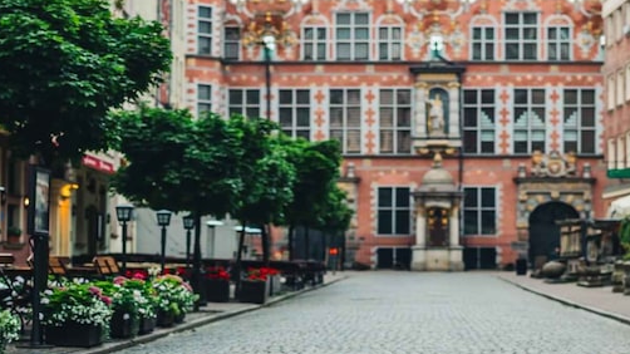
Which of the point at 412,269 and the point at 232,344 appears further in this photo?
the point at 412,269

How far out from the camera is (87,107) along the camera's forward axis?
17841 mm

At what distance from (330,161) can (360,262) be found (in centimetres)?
3077

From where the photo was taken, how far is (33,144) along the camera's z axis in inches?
735

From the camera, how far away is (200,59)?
248 ft

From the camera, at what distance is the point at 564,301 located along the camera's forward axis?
3333cm

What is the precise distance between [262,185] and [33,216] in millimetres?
15836

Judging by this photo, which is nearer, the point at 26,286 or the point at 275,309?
the point at 26,286

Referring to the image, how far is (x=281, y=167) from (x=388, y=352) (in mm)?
19146

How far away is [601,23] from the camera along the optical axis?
76.5 metres

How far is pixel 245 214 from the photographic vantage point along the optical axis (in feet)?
123

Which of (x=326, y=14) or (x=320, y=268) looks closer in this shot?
(x=320, y=268)

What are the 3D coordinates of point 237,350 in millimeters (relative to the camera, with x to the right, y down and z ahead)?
(-954, 2151, 18099)

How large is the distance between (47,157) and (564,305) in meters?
16.8

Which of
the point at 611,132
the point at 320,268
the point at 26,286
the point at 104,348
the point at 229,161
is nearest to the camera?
the point at 104,348

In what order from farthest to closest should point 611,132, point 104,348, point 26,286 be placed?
point 611,132
point 26,286
point 104,348

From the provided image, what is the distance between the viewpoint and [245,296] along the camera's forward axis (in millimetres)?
32991

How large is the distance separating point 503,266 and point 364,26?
1470 centimetres

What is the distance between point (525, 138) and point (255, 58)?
1493 centimetres

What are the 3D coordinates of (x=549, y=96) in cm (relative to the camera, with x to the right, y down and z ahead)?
(1237, -428, 7688)

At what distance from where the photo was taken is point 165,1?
189ft

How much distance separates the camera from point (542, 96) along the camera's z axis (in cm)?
7702

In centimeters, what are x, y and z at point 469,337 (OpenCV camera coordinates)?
(224, 231, 2098)
